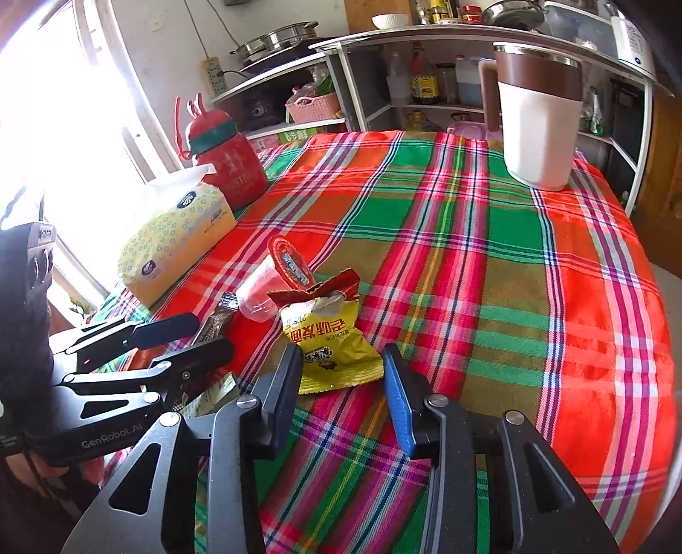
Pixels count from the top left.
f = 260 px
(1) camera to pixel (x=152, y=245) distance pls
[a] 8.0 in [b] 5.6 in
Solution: a
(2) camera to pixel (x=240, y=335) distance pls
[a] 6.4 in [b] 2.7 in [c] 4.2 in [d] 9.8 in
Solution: a
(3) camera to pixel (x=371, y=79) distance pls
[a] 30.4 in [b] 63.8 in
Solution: a
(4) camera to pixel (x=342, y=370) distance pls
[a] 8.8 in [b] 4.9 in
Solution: b
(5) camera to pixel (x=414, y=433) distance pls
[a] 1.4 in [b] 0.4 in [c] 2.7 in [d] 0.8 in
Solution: c
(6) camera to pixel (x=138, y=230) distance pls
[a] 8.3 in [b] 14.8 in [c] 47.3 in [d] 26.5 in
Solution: a
